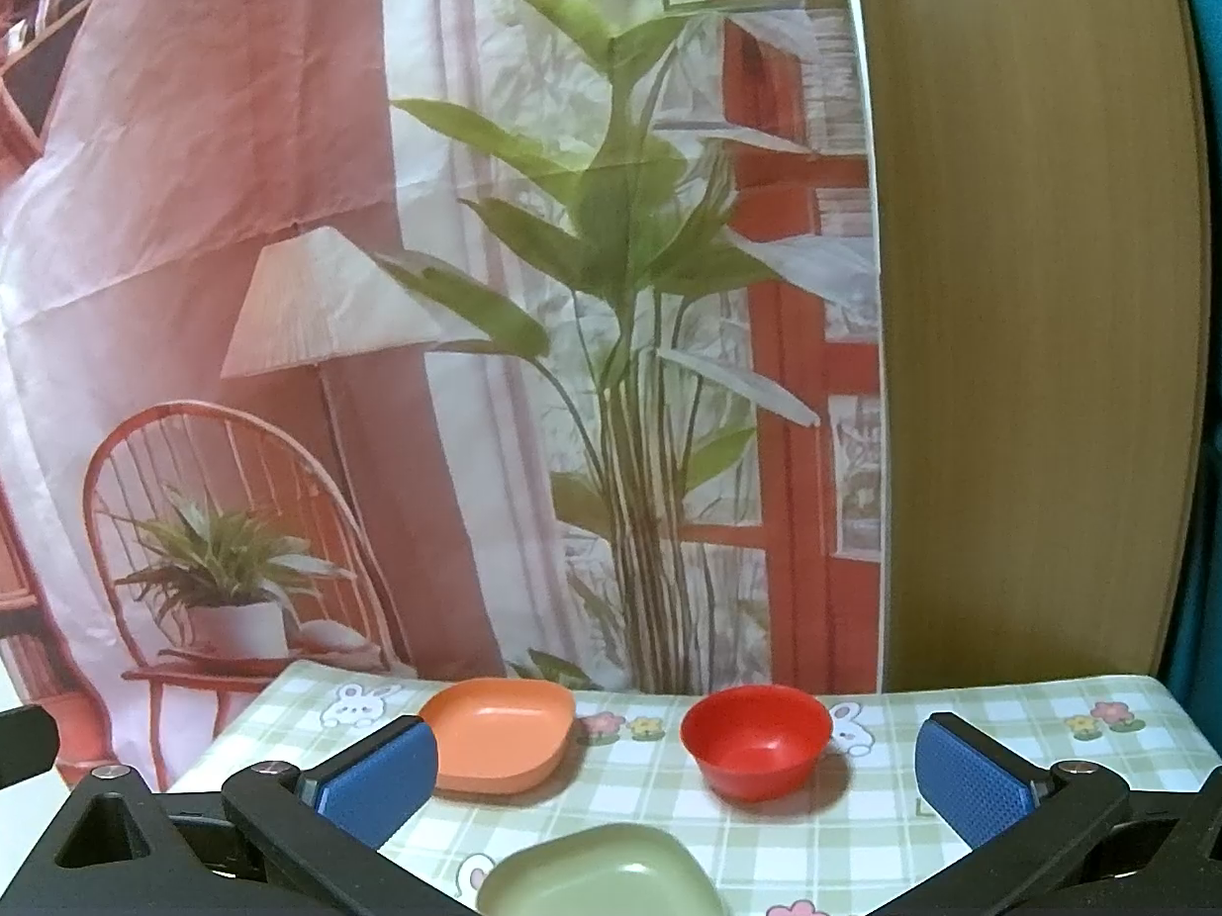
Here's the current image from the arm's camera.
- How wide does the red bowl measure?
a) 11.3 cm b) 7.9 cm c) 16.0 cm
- a
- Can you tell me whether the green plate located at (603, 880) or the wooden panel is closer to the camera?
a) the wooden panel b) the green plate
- b
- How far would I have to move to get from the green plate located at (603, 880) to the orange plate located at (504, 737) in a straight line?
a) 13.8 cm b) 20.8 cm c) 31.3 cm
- b
